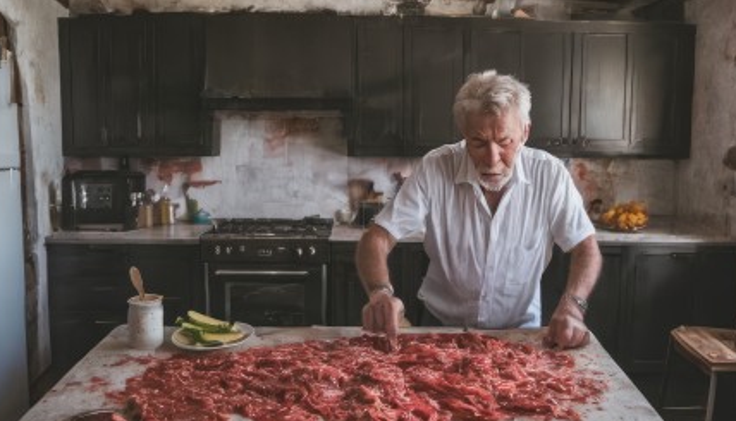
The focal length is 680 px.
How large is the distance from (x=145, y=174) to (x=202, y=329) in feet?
10.8

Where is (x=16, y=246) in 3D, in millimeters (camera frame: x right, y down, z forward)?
(-1962, 203, 3816)

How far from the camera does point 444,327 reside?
8.85 ft

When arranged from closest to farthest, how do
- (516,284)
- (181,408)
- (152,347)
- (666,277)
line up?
(181,408) < (152,347) < (516,284) < (666,277)

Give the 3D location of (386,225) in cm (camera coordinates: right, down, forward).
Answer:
(8, 7, 283)

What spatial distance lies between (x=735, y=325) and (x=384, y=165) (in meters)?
2.73

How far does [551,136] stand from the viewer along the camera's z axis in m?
5.01

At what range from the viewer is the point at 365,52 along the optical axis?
4.95 meters

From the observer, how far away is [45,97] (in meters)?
4.80

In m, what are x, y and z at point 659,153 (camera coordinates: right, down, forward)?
(2.18, -0.42, 5.04)

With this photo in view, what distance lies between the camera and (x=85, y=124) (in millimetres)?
5022

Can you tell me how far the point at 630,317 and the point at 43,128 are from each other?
13.9 feet

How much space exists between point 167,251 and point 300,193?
3.92ft

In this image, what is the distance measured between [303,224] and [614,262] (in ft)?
7.37

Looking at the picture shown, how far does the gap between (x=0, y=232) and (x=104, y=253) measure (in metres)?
1.12

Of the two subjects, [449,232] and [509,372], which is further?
[449,232]

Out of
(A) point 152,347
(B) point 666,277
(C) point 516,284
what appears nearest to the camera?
(A) point 152,347

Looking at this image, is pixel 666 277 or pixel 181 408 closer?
pixel 181 408

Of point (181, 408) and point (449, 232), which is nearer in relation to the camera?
point (181, 408)

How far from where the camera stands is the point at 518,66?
496 centimetres

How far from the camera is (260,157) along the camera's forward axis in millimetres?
5400

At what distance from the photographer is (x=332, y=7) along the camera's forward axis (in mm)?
5350

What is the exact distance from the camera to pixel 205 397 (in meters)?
1.82
